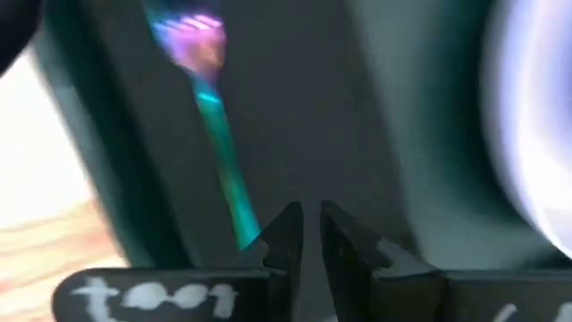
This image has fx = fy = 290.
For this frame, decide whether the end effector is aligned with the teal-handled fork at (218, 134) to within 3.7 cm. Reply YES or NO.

NO.

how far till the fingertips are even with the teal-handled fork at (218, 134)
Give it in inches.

2.0

